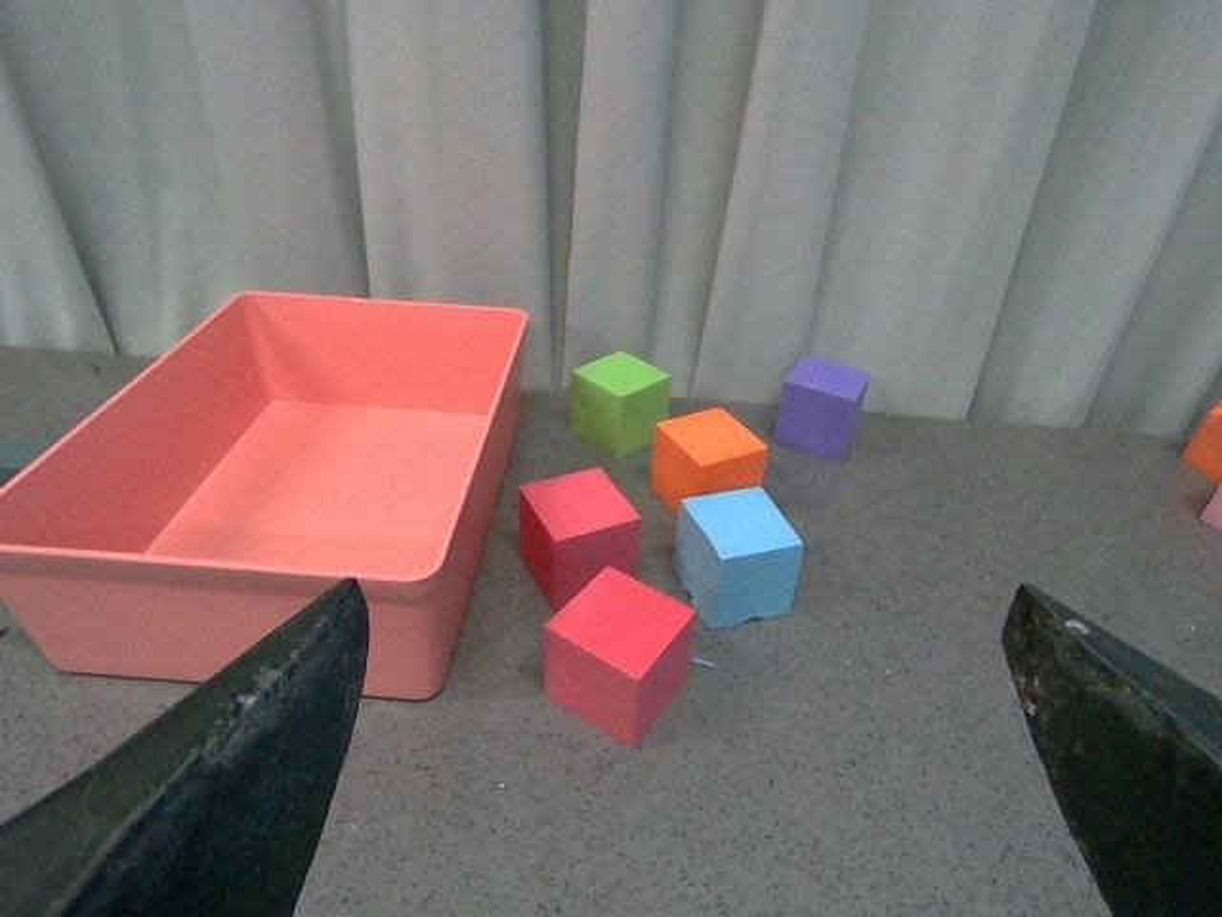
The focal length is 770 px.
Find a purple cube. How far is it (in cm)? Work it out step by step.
Pixel: (825, 392)
Endpoints: (806, 451), (832, 363)
Apparent span = sqrt((832 - 806)^2 + (451 - 363)^2) = 92 px
Physical span ≈ 7.9 cm
Depth = focal length * physical span / apparent span = 770 * 7.9 / 92 = 66.1 cm
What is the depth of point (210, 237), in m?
0.699
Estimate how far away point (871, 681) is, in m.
0.452
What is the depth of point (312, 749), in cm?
8.4
